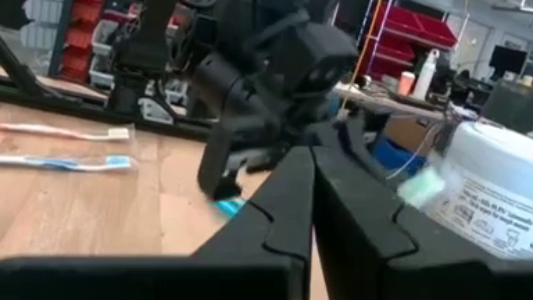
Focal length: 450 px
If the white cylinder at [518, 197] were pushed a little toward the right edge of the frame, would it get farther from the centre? yes
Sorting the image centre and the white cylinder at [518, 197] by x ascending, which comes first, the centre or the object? the centre
